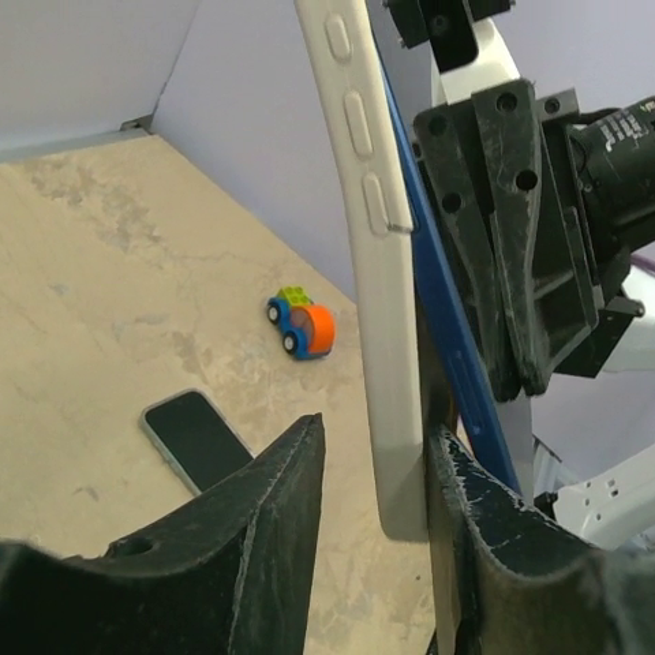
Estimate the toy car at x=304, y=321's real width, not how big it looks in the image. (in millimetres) 65
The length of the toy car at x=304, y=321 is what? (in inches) 4.0
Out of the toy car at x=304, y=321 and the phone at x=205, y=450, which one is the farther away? toy car
